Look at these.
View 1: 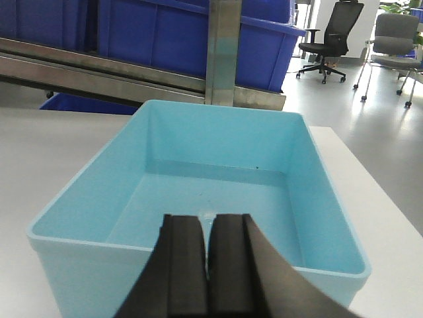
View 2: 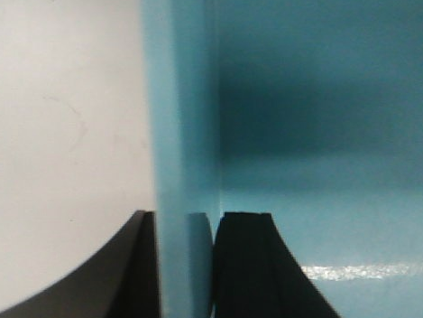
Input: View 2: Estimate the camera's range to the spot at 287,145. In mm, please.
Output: It's 177 millimeters away.
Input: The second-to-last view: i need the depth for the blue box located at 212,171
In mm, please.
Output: Somewhere near 520 millimeters.
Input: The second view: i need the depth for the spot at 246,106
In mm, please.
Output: That's 174 millimeters.
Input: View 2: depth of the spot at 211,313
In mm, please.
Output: Approximately 83 millimeters.
